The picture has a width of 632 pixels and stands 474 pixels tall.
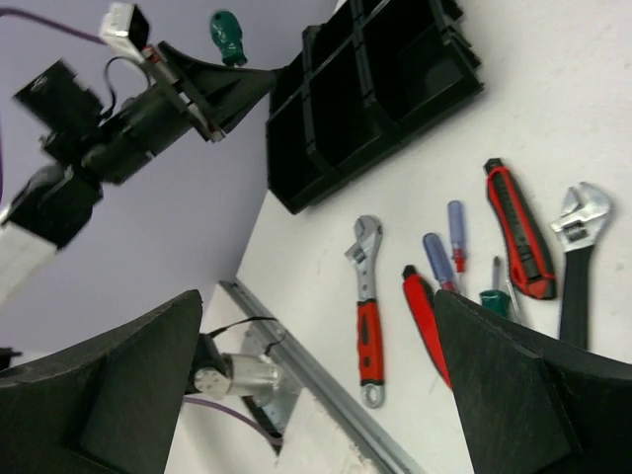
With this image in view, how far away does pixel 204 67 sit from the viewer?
0.406 m

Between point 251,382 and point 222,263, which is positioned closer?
point 251,382

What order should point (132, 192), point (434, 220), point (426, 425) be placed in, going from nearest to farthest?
point (426, 425), point (434, 220), point (132, 192)

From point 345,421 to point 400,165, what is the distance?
353 millimetres

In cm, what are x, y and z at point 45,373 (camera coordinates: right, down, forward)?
(-5.3, 2.6, 7.4)

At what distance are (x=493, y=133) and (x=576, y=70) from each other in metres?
0.094

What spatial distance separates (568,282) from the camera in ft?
1.109

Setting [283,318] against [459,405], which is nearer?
[459,405]

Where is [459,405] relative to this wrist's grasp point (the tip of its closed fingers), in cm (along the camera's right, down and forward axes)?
(4.6, 3.0, -2.6)

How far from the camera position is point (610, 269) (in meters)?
0.322

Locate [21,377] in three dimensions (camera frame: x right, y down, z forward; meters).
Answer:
(-0.056, 0.026, 0.072)

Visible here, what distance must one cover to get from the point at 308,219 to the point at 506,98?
14.18 inches

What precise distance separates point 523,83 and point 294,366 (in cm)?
49.9

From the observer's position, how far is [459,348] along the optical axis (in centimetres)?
12.1

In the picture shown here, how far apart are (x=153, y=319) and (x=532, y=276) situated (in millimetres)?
342

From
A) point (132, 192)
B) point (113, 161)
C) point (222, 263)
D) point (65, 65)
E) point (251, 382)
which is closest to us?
point (65, 65)

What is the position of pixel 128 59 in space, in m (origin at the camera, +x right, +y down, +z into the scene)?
(-0.202, -0.189, 0.404)

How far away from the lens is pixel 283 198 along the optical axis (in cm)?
66.4

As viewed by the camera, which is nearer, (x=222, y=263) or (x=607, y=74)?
(x=607, y=74)

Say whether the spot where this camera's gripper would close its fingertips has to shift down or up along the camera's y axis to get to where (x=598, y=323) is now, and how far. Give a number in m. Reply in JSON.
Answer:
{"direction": "down", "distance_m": 0.046}

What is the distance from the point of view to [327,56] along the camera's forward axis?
651mm

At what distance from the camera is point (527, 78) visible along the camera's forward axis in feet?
1.380

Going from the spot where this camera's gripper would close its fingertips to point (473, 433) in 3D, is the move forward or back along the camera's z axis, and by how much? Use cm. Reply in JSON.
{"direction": "back", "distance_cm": 3.7}

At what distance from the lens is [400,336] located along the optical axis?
473 mm

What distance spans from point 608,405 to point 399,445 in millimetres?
437

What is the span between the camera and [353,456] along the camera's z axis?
477 millimetres

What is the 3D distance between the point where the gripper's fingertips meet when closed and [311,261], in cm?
50.1
